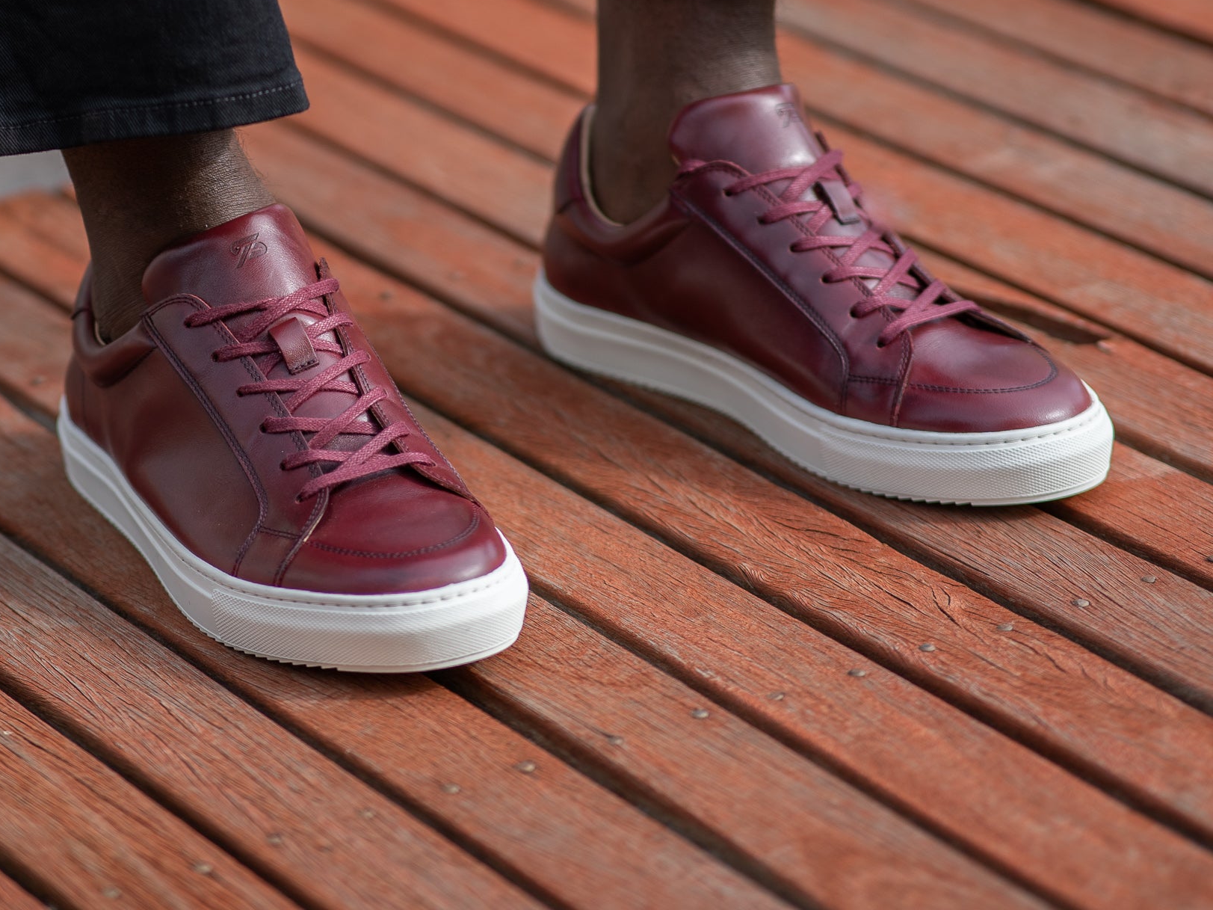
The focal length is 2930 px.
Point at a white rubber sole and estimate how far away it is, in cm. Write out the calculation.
Pixel: (824, 428)
Opposite edges: (542, 334), (1098, 482)
Size in the image = sqrt((1098 - 542)^2 + (482 - 334)^2) = 575 px
True size: about 25.4 cm
Distance from the camera = focal length * true size / size in the image = 2930 * 25.4 / 575 = 129.4 cm
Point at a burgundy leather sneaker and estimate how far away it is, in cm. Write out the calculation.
Pixel: (808, 318)
Opposite edges: (557, 179), (1099, 479)
Size in the image = sqrt((1099 - 557)^2 + (479 - 179)^2) = 619 px
True size: about 27.9 cm
Distance from the camera = focal length * true size / size in the image = 2930 * 27.9 / 619 = 132.1 cm
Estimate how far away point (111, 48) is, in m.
1.178
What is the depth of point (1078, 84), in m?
1.703
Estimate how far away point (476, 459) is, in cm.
133.8
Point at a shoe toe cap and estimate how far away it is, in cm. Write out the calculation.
Pixel: (395, 542)
Opposite edges: (294, 554), (497, 533)
Size in the image = sqrt((497 - 294)^2 + (554 - 533)^2) = 204 px
True size: about 8.2 cm
Distance from the camera = focal length * true size / size in the image = 2930 * 8.2 / 204 = 117.8 cm
